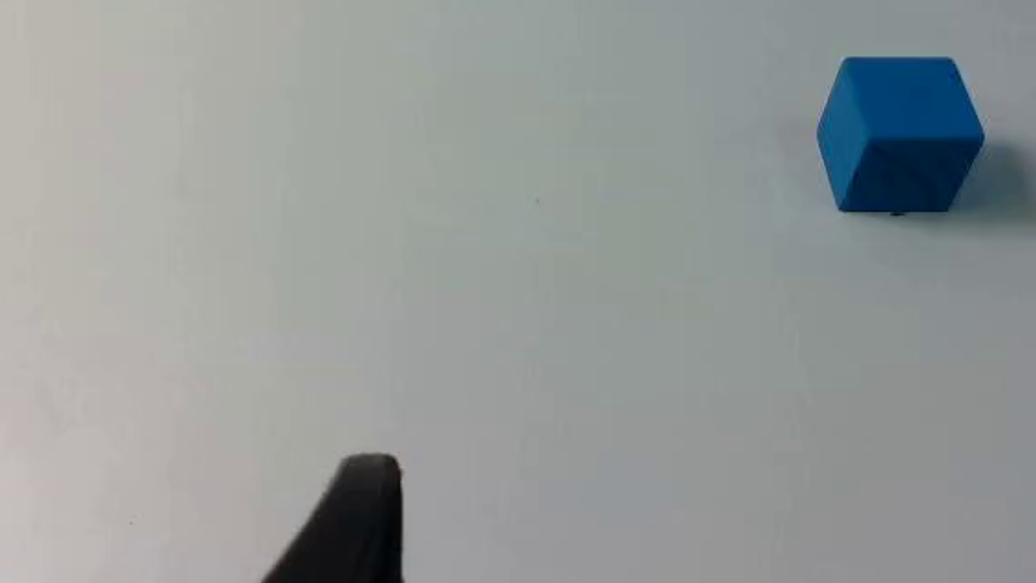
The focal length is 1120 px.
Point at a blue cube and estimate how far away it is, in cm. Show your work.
Position in the image: (901, 132)
Endpoints: (817, 136), (983, 136)
Apparent span = 983 - 817 = 166 px
Actual span ~ 7.5 cm
Depth = focal length * actual span / apparent span = 1120 * 7.5 / 166 = 50.6 cm
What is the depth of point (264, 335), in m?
0.478
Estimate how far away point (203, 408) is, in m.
0.455
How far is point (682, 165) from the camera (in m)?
0.536
